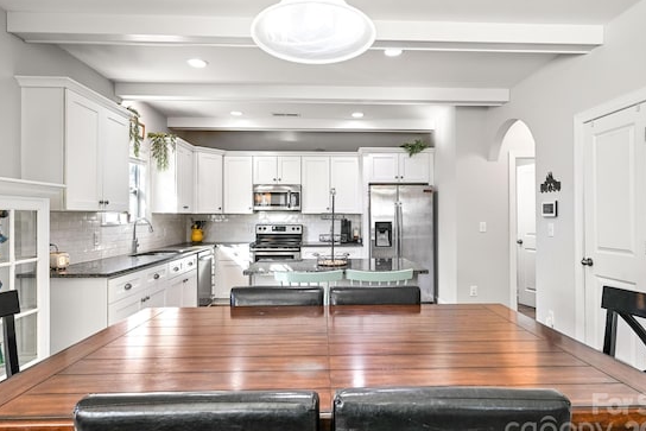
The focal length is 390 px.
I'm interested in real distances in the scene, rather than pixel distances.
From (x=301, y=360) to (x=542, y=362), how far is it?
0.74m

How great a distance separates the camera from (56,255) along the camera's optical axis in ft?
9.74

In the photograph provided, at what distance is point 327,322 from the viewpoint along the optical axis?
1694 millimetres

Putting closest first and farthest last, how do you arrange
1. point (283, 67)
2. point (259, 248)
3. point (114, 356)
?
point (114, 356)
point (283, 67)
point (259, 248)

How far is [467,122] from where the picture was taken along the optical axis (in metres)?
4.70

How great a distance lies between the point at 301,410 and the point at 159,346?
2.86 feet

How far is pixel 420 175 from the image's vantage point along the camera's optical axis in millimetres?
5580

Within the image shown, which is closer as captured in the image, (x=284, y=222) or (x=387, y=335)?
(x=387, y=335)

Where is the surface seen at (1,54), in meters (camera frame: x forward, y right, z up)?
(2.61, -2.09, 1.05)

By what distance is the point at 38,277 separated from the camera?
95.4 inches

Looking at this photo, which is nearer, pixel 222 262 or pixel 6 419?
pixel 6 419

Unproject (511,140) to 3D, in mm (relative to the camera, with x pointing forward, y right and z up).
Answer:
(4780, 2325, 923)

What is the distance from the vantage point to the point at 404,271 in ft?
8.86

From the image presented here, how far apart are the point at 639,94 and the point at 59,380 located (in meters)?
3.24

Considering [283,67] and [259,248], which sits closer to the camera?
[283,67]

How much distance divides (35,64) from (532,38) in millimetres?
3598

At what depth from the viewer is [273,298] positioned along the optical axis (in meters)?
2.02

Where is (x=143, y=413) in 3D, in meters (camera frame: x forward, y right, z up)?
(0.71, -0.32, -0.35)

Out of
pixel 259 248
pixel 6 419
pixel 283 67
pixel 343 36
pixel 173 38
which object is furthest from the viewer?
pixel 259 248

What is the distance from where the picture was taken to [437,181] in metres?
5.42

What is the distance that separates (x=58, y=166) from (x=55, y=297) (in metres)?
0.93

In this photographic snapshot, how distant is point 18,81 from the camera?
274 centimetres

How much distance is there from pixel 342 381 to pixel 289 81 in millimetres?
3372
